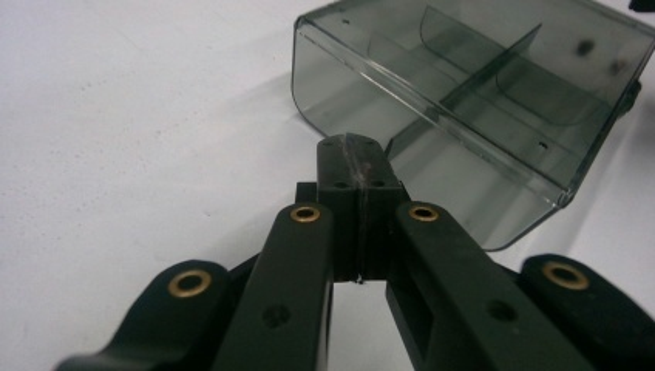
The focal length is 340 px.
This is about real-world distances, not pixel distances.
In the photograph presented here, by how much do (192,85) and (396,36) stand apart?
12.6 centimetres

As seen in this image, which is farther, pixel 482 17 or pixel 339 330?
pixel 482 17

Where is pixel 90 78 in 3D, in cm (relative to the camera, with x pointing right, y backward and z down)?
(-11.8, -16.5, -5.3)

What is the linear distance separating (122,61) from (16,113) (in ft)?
0.18

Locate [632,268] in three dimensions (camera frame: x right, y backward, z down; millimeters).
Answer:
(139, -151, 38)

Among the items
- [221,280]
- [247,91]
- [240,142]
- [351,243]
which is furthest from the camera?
[247,91]

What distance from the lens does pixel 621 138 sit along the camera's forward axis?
0.21 metres

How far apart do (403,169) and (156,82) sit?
132 mm

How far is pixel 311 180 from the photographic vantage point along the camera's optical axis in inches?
5.91

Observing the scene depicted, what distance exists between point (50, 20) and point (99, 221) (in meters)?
0.14

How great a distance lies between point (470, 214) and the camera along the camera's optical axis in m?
0.13

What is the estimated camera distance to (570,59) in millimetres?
227

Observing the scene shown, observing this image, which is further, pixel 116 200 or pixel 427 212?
pixel 116 200

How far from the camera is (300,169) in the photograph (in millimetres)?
153

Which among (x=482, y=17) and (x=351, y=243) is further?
(x=482, y=17)

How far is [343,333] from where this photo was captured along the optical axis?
0.373 ft

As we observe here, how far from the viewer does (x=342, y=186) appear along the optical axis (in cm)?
8.6

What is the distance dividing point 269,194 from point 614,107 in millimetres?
151

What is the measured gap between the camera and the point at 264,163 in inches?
5.96

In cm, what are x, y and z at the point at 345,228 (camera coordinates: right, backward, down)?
(0.5, -8.4, 1.1)

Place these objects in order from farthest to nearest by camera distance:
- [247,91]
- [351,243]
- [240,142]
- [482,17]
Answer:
[482,17], [247,91], [240,142], [351,243]

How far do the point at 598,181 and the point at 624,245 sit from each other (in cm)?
4.0

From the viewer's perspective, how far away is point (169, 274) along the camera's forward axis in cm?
6.3
